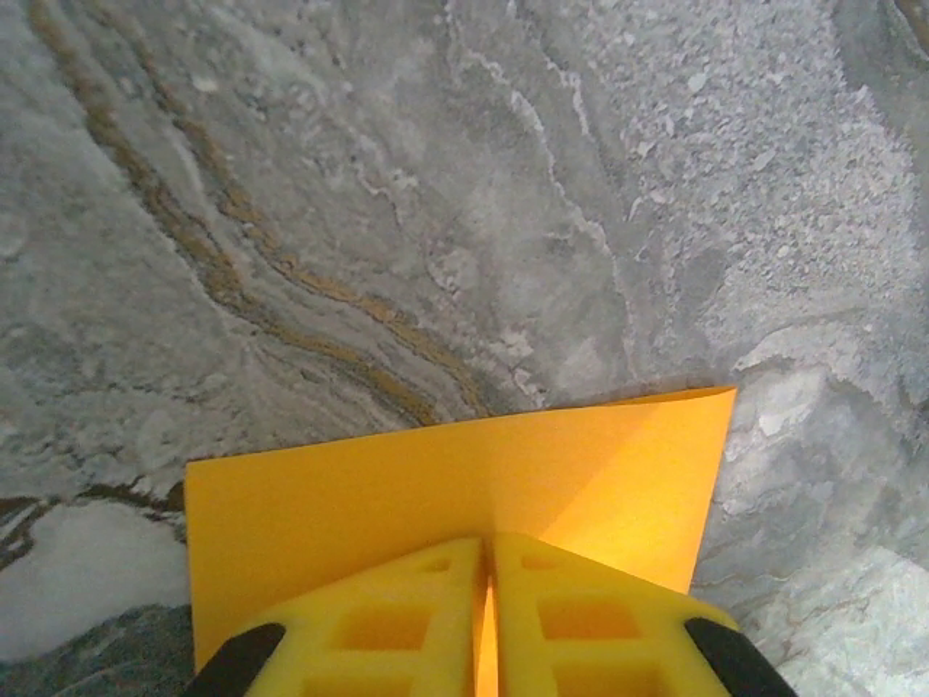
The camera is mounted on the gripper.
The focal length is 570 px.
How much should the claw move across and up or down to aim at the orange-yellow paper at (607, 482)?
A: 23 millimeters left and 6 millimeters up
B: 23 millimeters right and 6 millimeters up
B
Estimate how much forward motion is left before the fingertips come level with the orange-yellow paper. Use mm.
13 millimeters.
